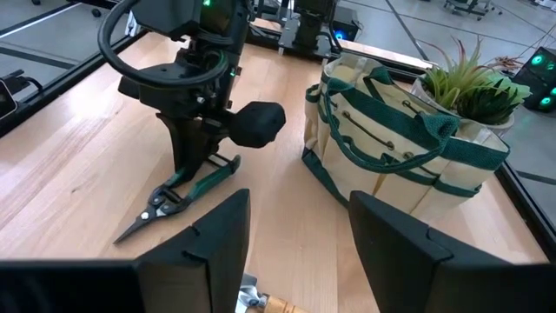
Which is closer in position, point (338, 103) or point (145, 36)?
point (338, 103)

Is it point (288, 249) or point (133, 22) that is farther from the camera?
point (133, 22)

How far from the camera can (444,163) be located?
0.256 metres

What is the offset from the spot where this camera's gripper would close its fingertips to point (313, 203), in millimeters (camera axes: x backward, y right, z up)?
(-250, 36, -40)

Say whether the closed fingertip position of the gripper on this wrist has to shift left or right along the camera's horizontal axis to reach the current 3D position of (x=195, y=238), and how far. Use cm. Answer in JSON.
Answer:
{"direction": "left", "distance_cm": 3.0}

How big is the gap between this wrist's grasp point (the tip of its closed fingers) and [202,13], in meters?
0.194

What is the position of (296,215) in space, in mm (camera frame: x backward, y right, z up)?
(-339, 24, -70)

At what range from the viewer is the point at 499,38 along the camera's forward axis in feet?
12.448

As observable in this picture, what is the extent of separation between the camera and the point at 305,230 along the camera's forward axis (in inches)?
12.86

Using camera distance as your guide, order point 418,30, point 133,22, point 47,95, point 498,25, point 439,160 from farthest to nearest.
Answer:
1. point 498,25
2. point 418,30
3. point 133,22
4. point 47,95
5. point 439,160

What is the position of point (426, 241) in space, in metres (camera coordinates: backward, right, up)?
(-0.067, 0.036, -0.020)

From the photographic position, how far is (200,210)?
1.045ft

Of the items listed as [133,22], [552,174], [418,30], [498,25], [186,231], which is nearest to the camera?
[186,231]

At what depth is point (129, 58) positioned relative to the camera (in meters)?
0.520

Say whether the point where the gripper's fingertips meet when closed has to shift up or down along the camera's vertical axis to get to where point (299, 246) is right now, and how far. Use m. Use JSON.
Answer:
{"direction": "down", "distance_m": 0.080}

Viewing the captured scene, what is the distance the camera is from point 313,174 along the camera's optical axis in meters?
0.394

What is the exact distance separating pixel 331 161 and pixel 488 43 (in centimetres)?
443.0

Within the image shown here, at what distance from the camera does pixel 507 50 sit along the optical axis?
137.80 inches

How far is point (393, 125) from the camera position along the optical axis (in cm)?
26.2

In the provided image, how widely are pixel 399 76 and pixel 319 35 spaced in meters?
0.217

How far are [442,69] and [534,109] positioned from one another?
11.347 ft

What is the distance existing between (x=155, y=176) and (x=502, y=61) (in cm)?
419.3

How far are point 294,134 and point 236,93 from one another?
0.135 metres

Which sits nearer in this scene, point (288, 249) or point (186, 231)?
point (186, 231)

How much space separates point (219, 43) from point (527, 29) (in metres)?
5.713

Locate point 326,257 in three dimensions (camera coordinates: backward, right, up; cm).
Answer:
(-30.7, 5.4, -11.0)

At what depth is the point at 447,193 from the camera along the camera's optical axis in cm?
27.5
